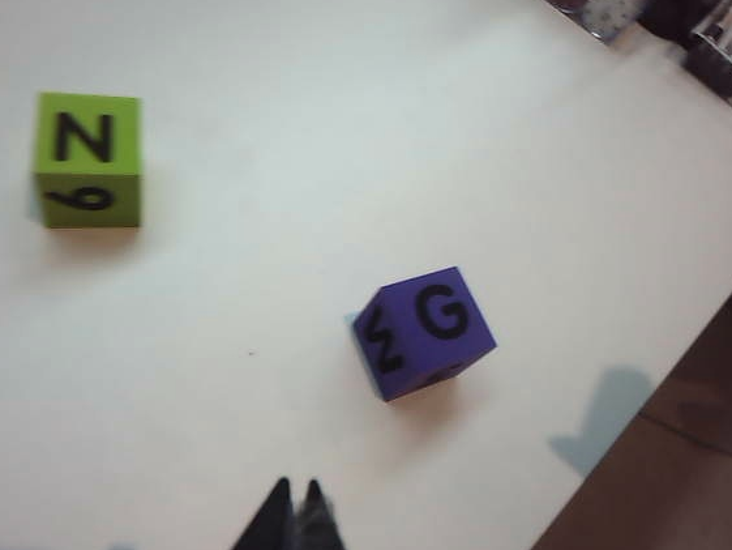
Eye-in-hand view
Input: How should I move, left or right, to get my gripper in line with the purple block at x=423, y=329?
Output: right
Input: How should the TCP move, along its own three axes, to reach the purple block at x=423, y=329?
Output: right: 43 mm, down: 97 mm, forward: 186 mm
